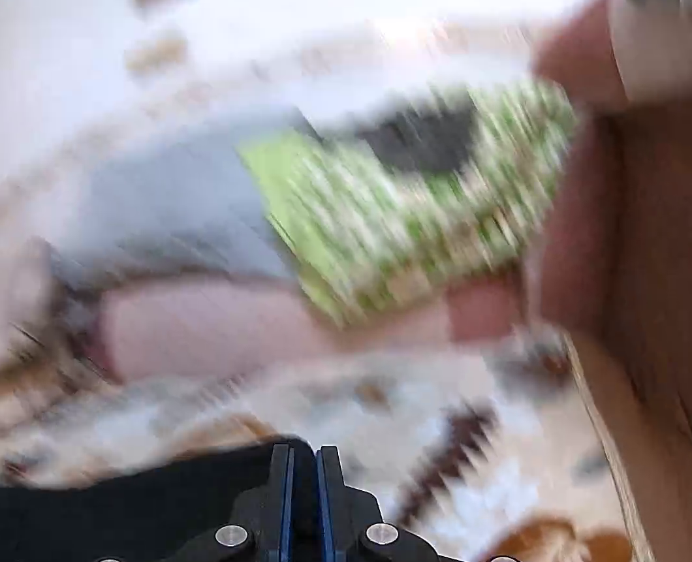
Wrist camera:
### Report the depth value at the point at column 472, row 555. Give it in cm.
23.5 cm

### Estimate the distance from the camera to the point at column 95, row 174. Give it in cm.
84.2 cm

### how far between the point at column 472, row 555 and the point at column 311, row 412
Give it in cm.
28.1 cm

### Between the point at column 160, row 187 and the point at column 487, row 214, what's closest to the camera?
The point at column 487, row 214

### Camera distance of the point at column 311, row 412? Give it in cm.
47.5 cm

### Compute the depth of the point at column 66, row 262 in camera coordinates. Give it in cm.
69.7 cm

